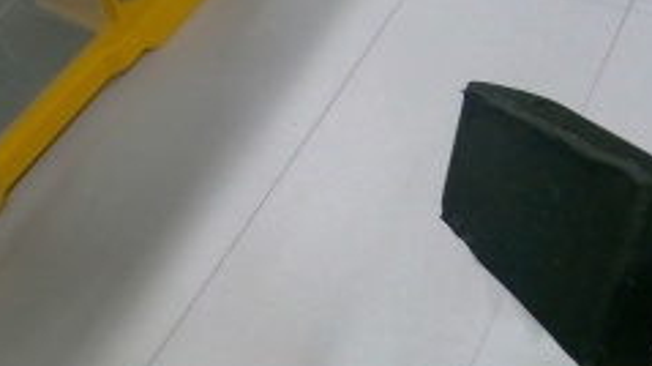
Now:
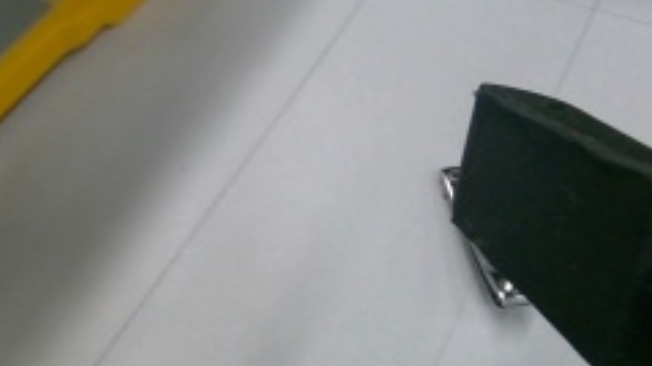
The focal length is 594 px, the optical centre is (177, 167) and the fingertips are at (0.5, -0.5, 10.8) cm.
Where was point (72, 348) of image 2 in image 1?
[124, 352]
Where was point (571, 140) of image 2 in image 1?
[555, 137]
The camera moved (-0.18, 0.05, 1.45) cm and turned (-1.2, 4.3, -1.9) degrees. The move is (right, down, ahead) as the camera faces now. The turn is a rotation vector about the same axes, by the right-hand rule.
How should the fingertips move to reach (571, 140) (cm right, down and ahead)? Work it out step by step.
Same point in image 1: (555, 137)
Lens distortion: small
Without the rotation = (555, 137) rotated by (1.2, -4.3, 1.9) degrees = (496, 137)
Parallax in x = 496 - 571 = -75 px
Pixels from centre = 496 - 177 = 319 px
Depth = (focal length × move right - pixels from centre × move ahead) / parallax = (594 × (-0.18) - 319 × 1.45) / (-75) = (-106.92 - 462.55) / (-75) = -569.47 / (-75) = 7.6 cm
Right of the camera = (x - centre x) × depth / focal length = (571 - 177) × 7.6 / 594 = 5.0 cm
Down from the camera = (y - centre y) × depth / focal length = (140 - 167) × 7.6 / 594 = -0.3 cm
From the fingertips = (right, down, depth) - fingertips = (5.0, -0.3, 7.6) - (0.5, -0.5, 10.8) = (4.5, 0.2, -3.2) cm
Between the fingers? maybe
